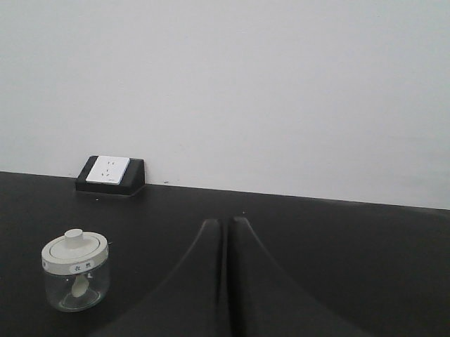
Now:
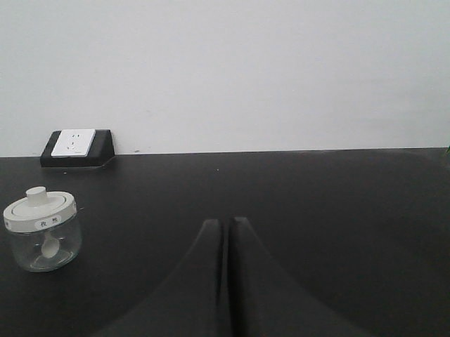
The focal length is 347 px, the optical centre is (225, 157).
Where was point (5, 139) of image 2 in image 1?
[45, 158]
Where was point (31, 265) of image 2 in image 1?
[60, 304]
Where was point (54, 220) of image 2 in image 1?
[87, 265]
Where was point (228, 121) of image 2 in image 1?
[258, 162]
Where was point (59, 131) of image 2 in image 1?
[96, 156]
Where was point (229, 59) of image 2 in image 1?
[265, 104]
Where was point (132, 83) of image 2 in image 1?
[169, 118]
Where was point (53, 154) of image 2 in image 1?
[87, 179]
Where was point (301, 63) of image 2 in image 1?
[336, 114]
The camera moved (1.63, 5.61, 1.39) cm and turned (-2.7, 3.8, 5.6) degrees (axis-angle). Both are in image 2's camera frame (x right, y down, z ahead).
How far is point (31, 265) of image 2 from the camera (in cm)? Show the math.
In image 1: (60, 304)
Lens distortion: small
Without the rotation = (60, 304) rotated by (2.7, -3.8, -5.6) degrees = (49, 306)
Shift in y = 306 - 265 = 41 px
Pixels from centre = 306 - 157 = 149 px
Depth = (focal length * move down - pixels from centre * move ahead) / shift = (347 * 5.61 - 149 * 1.39) / 41 = (1946.67 - 207.11) / 41 = 1739.56 / 41 = 42.4 cm
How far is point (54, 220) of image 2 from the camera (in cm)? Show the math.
In image 1: (87, 265)
Lens distortion: small
Without the rotation = (87, 265) rotated by (2.7, -3.8, -5.6) degrees = (73, 264)
Shift in y = 264 - 220 = 44 px
Pixels from centre = 264 - 157 = 107 px
Depth = (focal length * move down - pixels from centre * move ahead) / shift = (347 * 5.61 - 107 * 1.39) / 44 = (1946.67 - 148.73) / 44 = 1797.94 / 44 = 40.9 cm
